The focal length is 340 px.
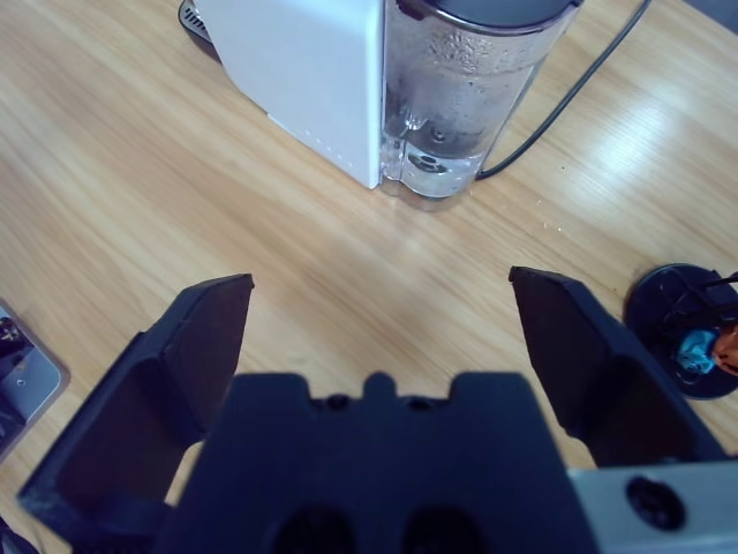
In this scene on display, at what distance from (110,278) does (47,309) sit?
0.180 ft

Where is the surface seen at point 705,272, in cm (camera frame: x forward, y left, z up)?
(28.1, -27.4, 1.7)

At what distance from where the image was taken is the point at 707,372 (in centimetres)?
23.7

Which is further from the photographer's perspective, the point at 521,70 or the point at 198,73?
the point at 198,73

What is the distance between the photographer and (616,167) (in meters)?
0.314

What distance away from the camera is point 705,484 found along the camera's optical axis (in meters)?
0.045

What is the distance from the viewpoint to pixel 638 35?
353 millimetres

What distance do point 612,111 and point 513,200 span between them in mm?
145

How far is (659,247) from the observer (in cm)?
29.6

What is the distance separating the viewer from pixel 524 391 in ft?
0.177

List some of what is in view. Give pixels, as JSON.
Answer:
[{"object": "water tank", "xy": [461, 104]}]

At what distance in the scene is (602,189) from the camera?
309 mm

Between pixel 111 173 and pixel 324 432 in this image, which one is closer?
pixel 324 432

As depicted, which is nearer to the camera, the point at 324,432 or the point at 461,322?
the point at 324,432

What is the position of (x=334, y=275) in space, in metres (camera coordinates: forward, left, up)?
(0.285, 0.036, 0.015)

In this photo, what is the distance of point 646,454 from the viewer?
0.218 ft

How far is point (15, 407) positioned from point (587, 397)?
1.204ft

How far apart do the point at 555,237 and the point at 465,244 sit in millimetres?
79
